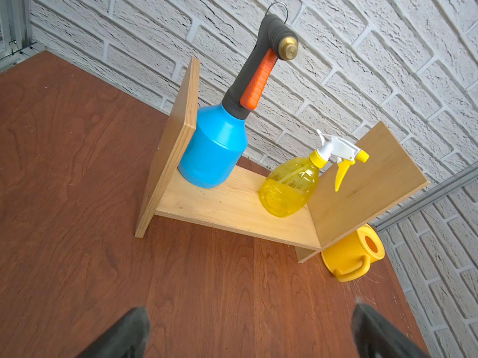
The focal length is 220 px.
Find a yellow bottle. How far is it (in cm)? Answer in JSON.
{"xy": [288, 188], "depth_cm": 40.1}
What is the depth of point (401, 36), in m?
0.47
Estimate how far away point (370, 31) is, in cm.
46.1
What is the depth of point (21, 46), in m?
0.46
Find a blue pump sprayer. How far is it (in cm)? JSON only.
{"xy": [219, 141], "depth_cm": 31.0}
